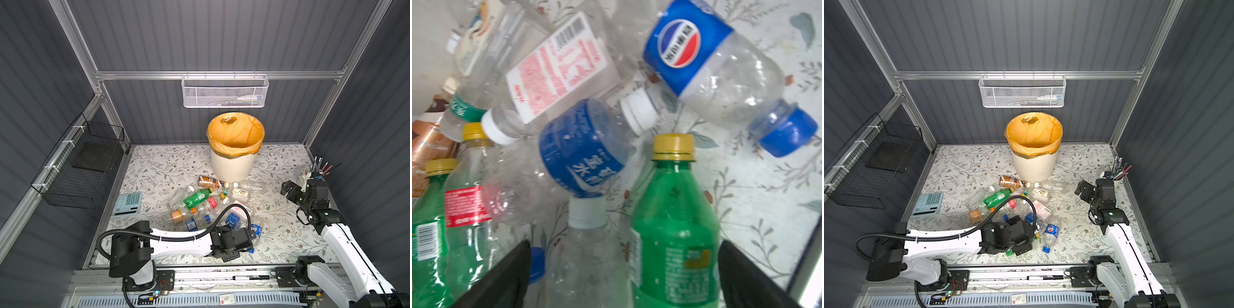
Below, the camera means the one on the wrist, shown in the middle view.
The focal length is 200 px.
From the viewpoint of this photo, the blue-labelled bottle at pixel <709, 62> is 125 millimeters away.
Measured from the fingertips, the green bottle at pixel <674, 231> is 41 millimeters away.
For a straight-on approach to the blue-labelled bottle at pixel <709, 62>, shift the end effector 55 millimeters right and 70 millimeters up.
